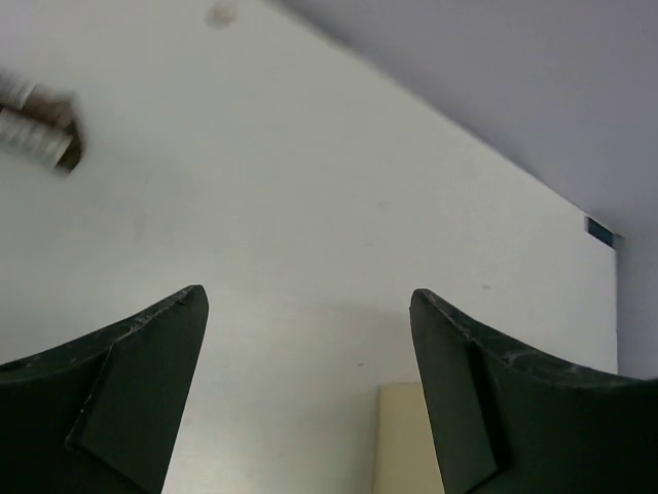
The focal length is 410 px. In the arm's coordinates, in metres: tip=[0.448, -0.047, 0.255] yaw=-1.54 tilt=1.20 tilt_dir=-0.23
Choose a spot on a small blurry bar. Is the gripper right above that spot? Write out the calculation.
Small blurry bar: at (36, 129)
Going straight down, the gripper lands at: (164, 325)
Offset right in the image: about -0.109 m
Offset up in the image: about 0.139 m
Image right, in the arm's axes = (cos(yaw), sin(yaw)) = (cos(-1.54), sin(-1.54)) = (0.031, -1.000)
Image up, in the arm's axes = (-sin(yaw), cos(yaw)) = (1.000, 0.031)
Move = offset right * image right + offset up * image up = -0.109 * (0.031, -1.000) + 0.139 * (1.000, 0.031) = (0.136, 0.113) m
Target = tip + move = (0.448, -0.047) + (0.136, 0.113) = (0.584, 0.066) m
Distance to move = sqrt(0.136^2 + 0.113^2) = 0.177 m
Lined up (within 0.02 m)? 0.177 >= 0.02, so no
